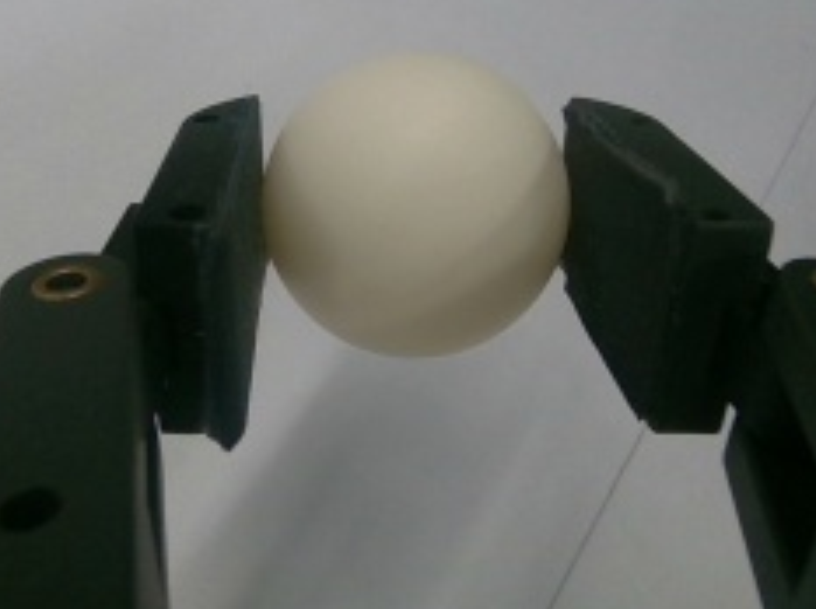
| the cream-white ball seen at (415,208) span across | 40 mm |
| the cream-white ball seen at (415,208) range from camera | 92 mm |
